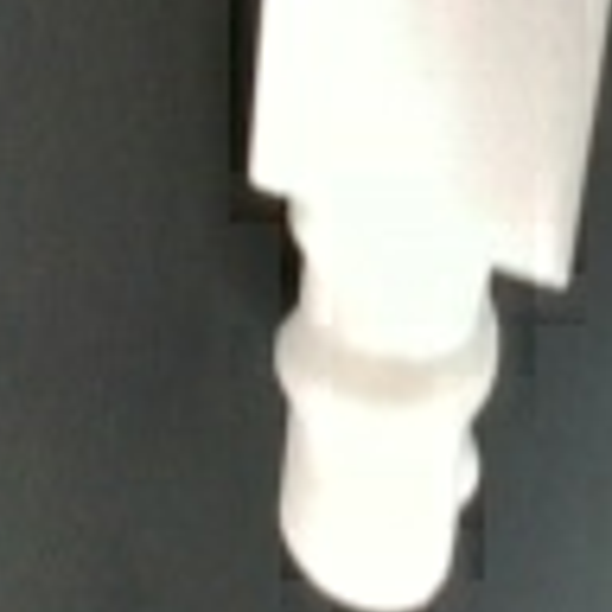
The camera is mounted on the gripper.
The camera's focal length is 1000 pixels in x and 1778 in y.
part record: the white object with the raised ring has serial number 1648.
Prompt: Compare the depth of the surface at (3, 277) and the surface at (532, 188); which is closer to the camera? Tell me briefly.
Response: The surface at (532, 188) is closer.

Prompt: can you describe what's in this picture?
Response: a pale, whitish object comes down from the top of the frame against a plain dark grey background. its upper part is flat-sided with squared-off corners, and below that it narrows into a rounded section with a raised ring around it and a rounded end.

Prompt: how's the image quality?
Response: it's blurry and low-res, with the white areas badly overexposed.

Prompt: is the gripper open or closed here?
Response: can't tell from this view

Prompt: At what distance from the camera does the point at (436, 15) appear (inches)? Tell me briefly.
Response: I'd say 3.6 inches.

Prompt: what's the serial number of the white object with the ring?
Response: its serial number is 1648.

